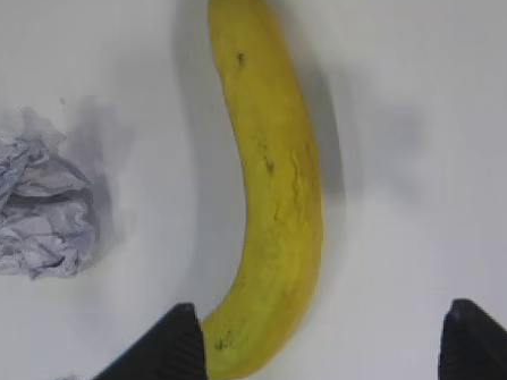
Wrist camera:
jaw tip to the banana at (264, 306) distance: 119mm
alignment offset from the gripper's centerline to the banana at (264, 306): left: 21mm and down: 65mm
